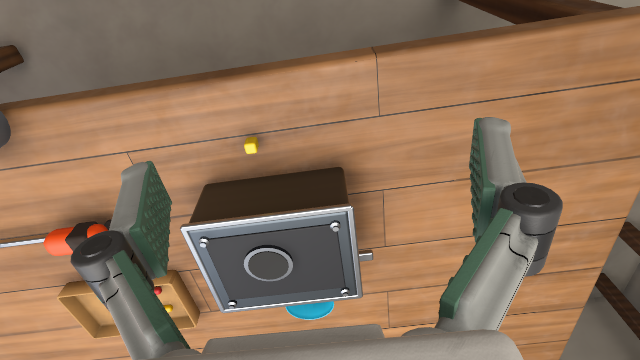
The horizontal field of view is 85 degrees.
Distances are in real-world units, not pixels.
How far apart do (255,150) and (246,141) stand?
0.059 ft

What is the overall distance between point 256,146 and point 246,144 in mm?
14

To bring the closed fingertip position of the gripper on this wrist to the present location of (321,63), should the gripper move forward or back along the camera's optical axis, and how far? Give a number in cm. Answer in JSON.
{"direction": "forward", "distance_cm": 29.4}

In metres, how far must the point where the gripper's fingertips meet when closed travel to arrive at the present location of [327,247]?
0.34

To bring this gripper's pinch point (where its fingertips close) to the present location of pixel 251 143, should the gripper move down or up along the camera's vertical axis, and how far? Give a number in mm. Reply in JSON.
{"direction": "up", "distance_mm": 43}

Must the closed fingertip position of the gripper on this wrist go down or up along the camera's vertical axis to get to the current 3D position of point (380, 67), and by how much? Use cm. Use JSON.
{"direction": "up", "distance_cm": 13.7}

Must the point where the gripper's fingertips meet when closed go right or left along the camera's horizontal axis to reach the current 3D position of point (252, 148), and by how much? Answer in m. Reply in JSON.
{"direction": "left", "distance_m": 0.090}

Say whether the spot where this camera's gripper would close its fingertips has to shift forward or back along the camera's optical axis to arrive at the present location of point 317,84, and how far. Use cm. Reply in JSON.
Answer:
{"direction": "forward", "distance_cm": 30.5}

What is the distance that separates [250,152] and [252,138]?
0.069 feet

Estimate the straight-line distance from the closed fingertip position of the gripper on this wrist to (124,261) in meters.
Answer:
0.08

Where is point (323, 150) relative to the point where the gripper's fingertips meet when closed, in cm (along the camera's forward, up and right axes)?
(36.2, 3.6, 0.9)

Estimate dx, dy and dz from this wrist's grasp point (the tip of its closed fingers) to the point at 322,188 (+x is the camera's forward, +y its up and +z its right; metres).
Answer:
(0.333, -0.020, 0.007)

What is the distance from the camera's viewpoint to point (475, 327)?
7.9cm

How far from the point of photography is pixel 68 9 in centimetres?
111.8

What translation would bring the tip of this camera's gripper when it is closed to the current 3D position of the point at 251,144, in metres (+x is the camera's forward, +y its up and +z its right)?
(0.327, 0.041, -0.091)

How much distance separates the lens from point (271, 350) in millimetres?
60

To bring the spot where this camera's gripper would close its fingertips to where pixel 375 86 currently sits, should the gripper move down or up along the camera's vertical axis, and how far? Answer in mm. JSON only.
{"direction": "up", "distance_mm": 117}

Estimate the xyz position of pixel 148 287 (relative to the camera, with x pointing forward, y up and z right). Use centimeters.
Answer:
(9.7, -3.0, -4.8)

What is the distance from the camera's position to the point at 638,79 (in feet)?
1.55

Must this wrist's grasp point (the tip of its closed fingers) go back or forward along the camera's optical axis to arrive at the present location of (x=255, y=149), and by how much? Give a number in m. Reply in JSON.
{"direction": "forward", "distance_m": 0.331}
